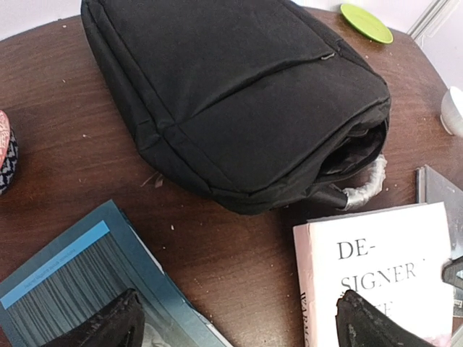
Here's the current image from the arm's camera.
If the end effector should aim straight at the bag at 241,97, what in-plane move is needed (m)? Just the number. Positive means right and up. [0.00, 0.07]
Does the TCP fall short of the bag at 241,97 after 0.1 m along its heading? yes
remaining gripper advance to the book at 388,254 (m)? Just the number. 0.08
